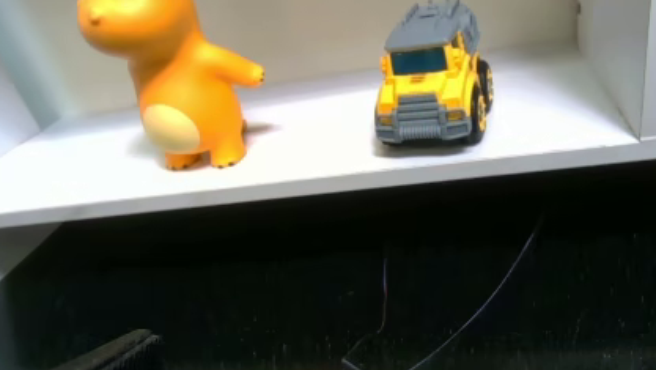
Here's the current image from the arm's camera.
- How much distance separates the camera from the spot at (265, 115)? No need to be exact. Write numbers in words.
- Seventeen inches.
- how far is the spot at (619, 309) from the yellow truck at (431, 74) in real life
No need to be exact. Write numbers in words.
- Seven inches.
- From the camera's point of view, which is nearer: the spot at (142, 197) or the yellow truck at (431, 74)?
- The yellow truck at (431, 74).
